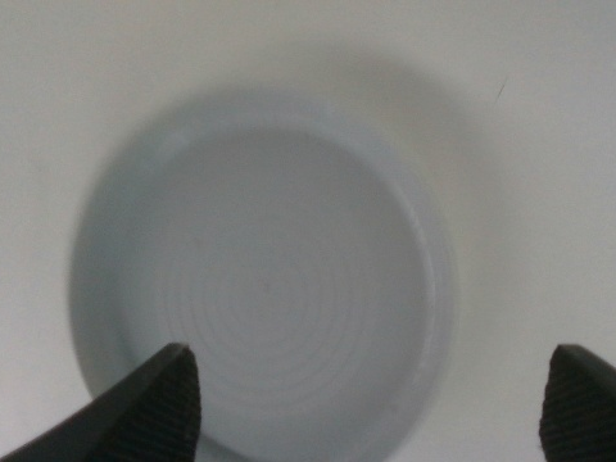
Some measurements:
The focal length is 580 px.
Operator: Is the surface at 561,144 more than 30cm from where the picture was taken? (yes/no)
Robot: no
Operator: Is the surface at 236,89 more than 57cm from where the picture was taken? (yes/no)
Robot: no
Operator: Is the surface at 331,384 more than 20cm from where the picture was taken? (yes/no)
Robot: yes
